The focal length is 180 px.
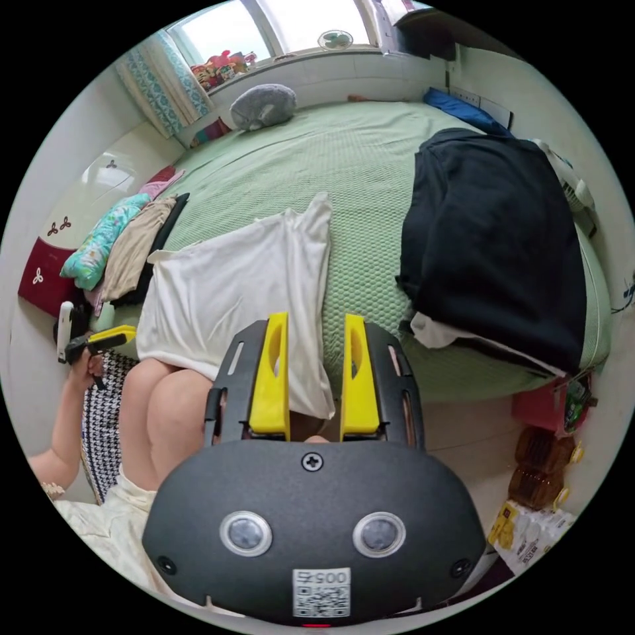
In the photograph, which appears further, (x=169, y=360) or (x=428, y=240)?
(x=169, y=360)

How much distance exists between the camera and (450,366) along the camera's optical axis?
0.587 ft

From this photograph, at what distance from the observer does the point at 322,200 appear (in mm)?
263

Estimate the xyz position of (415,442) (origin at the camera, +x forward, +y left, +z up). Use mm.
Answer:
(54, -35, -44)

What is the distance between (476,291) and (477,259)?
0.028 metres

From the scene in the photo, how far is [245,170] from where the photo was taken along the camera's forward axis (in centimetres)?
40.9

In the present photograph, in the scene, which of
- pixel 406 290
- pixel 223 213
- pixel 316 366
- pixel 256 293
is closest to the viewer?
pixel 406 290

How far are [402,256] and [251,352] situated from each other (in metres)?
0.163

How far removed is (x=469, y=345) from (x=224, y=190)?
0.624 metres

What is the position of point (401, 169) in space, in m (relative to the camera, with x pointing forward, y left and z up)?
(0.257, -0.155, 0.288)

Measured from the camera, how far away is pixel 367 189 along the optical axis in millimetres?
256

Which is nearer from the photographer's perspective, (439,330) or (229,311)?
(439,330)

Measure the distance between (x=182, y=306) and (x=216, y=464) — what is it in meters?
0.331

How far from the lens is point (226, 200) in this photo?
14.47 inches

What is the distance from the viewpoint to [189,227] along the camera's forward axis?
376 millimetres

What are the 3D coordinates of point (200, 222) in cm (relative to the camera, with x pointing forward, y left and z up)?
(36.7, 30.0, 24.9)

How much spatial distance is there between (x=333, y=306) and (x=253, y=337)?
0.426ft

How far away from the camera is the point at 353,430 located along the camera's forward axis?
0.198 feet

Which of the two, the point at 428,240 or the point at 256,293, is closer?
the point at 428,240

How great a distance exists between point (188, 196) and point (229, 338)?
1.865ft

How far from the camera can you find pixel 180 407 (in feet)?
0.615

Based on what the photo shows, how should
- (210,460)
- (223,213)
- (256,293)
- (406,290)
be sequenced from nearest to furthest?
(210,460) → (406,290) → (256,293) → (223,213)

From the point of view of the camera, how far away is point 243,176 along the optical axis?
0.395 m
